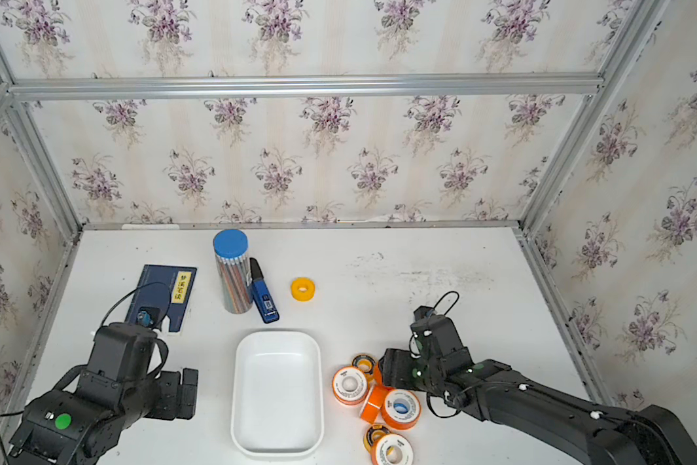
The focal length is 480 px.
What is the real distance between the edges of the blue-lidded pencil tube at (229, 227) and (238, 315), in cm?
21.3
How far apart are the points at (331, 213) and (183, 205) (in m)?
0.38
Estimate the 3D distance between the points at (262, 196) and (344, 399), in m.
0.56
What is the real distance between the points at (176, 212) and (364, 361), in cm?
61.4
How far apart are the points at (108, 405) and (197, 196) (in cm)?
77.5
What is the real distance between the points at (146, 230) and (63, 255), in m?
0.22
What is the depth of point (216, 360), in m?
1.01
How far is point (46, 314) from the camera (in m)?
1.12
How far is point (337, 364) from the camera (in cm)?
97.6
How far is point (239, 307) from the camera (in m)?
1.05
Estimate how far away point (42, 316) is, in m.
1.11
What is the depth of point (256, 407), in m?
0.92
